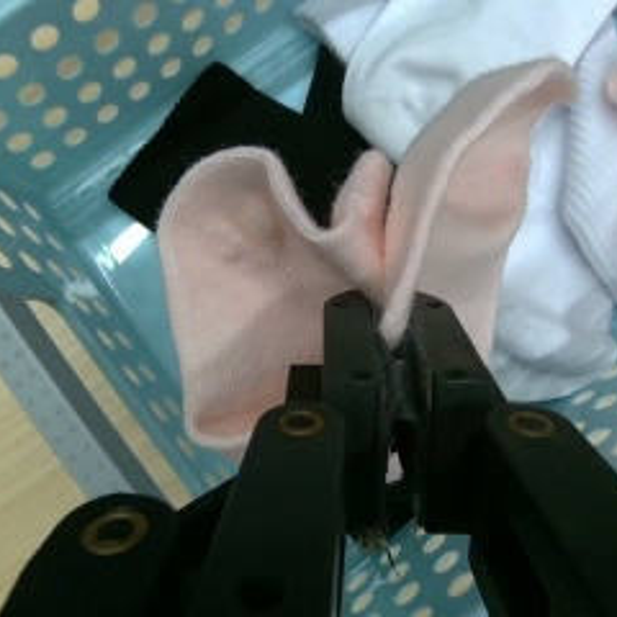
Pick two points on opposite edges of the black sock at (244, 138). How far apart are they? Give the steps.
Actual span ~ 8.3 cm
Edges: (147, 143), (355, 133)
Apparent span = sqrt((355 - 147)**2 + (143 - 133)**2) = 208 px
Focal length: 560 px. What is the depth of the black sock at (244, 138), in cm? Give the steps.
Depth = focal length * actual span / apparent span = 560 * 8.3 / 208 = 22.3 cm
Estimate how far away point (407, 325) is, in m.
0.101
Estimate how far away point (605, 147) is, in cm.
21.4
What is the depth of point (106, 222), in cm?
22.7
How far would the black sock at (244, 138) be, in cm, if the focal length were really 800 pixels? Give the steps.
Depth = focal length * actual span / apparent span = 800 * 8.3 / 208 = 31.9 cm
